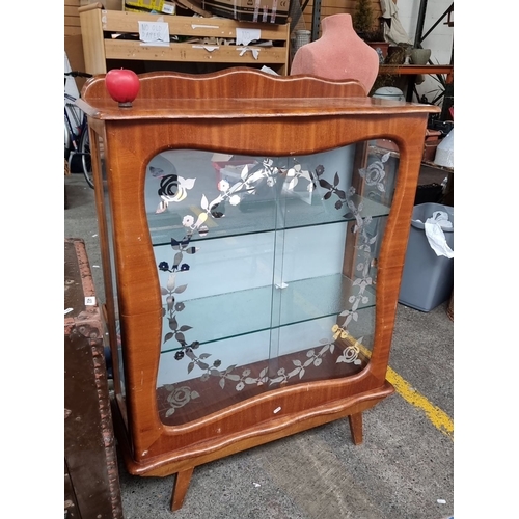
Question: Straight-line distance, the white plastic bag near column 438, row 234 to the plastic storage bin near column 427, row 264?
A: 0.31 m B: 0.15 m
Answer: B

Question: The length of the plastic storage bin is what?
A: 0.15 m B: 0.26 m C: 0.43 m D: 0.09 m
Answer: C

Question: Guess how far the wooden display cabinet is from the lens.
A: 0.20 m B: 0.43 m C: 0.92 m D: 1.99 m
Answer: D

